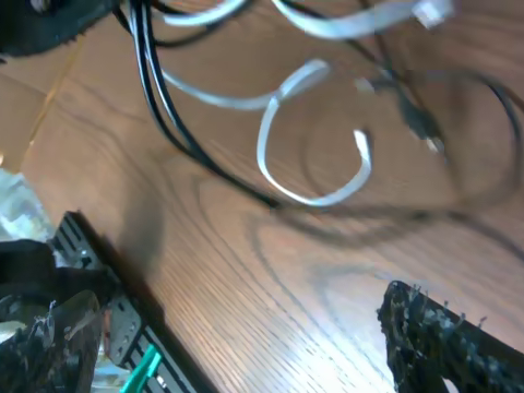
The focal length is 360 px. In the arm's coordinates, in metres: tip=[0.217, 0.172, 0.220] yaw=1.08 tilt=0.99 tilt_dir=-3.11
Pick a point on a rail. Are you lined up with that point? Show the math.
Rail: pixel (109, 299)
Where the gripper would land if it went straight down: (416, 333)
Gap right in the picture ~ -0.353 m
Gap up in the picture ~ 0.041 m
Picture right, in the arm's axes = (cos(yaw), sin(yaw)) = (cos(1.08), sin(1.08)) = (0.471, 0.882)
Picture up, in the arm's axes = (-sin(yaw), cos(yaw)) = (-0.882, 0.471)
Move = gap right * picture right + gap up * picture up = -0.353 * (0.471, 0.882) + 0.041 * (-0.882, 0.471) = (-0.202, -0.292) m
Target = tip + move = (0.217, 0.172) + (-0.202, -0.292) = (0.015, -0.120) m
Distance to move = sqrt((-0.202)**2 + (-0.292)**2) = 0.355 m
Lined up (within 0.02 m)? 0.355 >= 0.02, so no
